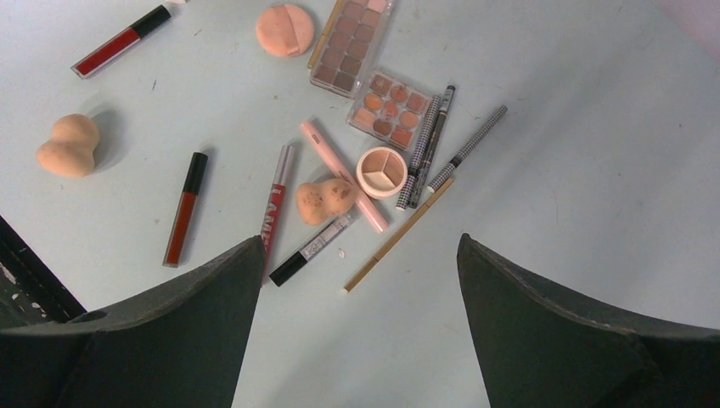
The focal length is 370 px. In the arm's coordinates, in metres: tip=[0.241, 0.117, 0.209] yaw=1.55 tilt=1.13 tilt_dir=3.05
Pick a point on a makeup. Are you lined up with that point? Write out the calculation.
Makeup: pixel (199, 163)
Where the gripper would land if lowered straight down: (329, 271)
Error right in the image ≈ -0.121 m
Error up in the image ≈ 0.094 m
Image right, in the arm's axes = (cos(yaw), sin(yaw)) = (cos(1.55), sin(1.55)) = (0.021, 1.000)
Image up, in the arm's axes = (-sin(yaw), cos(yaw)) = (-1.000, 0.021)
Move = error right × image right + error up × image up = -0.121 × (0.021, 1.000) + 0.094 × (-1.000, 0.021) = (-0.097, -0.119) m
Goal = tip + move = (0.241, 0.117) + (-0.097, -0.119) = (0.144, -0.002) m
Distance to move = √((-0.097)² + (-0.119)²) = 0.154 m
Lined up (within 0.02 m)? 0.154 ≥ 0.02, so no
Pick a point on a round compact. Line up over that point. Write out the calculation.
Round compact: pixel (381, 172)
Where the gripper would land if lowered straight down: (329, 271)
Error right in the image ≈ 0.047 m
Error up in the image ≈ 0.093 m
Image right, in the arm's axes = (cos(yaw), sin(yaw)) = (cos(1.55), sin(1.55)) = (0.021, 1.000)
Image up, in the arm's axes = (-sin(yaw), cos(yaw)) = (-1.000, 0.021)
Move = error right × image right + error up × image up = 0.047 × (0.021, 1.000) + 0.093 × (-1.000, 0.021) = (-0.092, 0.049) m
Goal = tip + move = (0.241, 0.117) + (-0.092, 0.049) = (0.149, 0.166) m
Distance to move = √((-0.092)² + 0.049²) = 0.104 m
Already lined up (within 0.02 m)? 0.104 ≥ 0.02, so no
